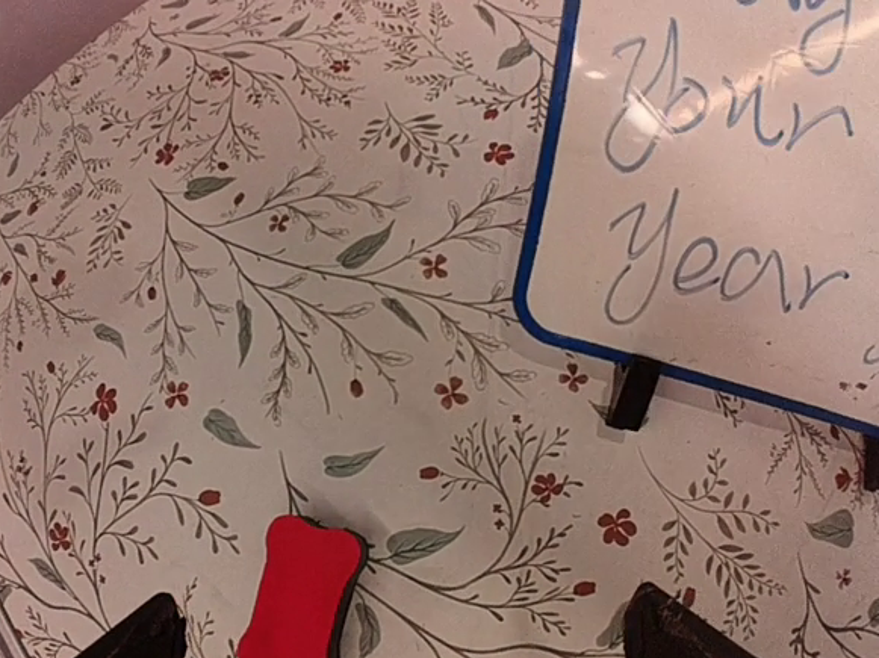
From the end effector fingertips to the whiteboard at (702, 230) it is 6.5 in.
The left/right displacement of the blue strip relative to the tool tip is 5.3 in right.
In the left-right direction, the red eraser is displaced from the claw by 1.7 in left.
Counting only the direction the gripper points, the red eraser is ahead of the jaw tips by 2.1 in.
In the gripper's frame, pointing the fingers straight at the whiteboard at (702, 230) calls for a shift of 4.4 in right and 2.4 in up.
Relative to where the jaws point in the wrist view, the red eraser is 3.5 in down.
